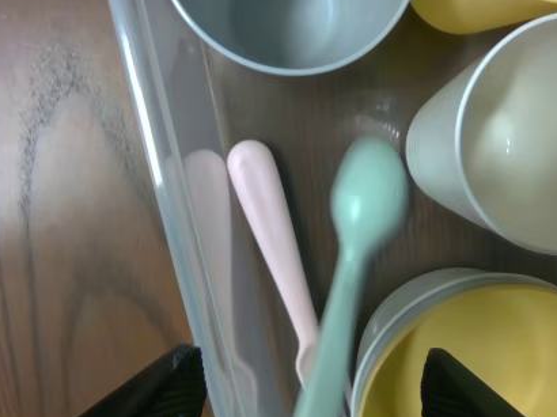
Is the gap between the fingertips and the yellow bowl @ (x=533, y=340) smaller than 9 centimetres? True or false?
False

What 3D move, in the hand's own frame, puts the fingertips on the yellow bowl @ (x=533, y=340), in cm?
Move 10.3 centimetres to the right, 6.2 centimetres down and 8.9 centimetres forward.

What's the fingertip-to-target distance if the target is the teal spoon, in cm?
Around 13.2 centimetres to the teal spoon.

